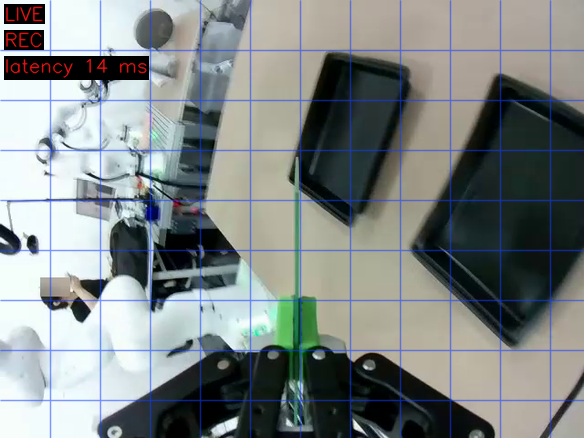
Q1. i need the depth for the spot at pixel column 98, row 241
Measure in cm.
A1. 269.2 centimeters

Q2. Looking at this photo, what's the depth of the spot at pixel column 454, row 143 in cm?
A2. 29.0 centimeters

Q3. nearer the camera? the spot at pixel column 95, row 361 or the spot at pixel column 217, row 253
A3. The spot at pixel column 95, row 361

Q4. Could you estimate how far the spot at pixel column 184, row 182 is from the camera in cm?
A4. 169.4 centimeters

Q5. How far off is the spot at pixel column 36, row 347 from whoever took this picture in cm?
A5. 58.2 centimeters

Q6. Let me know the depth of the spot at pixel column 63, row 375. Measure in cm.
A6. 57.9 centimeters

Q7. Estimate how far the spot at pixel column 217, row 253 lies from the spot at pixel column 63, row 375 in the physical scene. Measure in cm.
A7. 199.9 centimeters

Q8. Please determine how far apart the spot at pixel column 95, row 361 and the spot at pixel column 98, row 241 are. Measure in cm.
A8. 249.9 centimeters

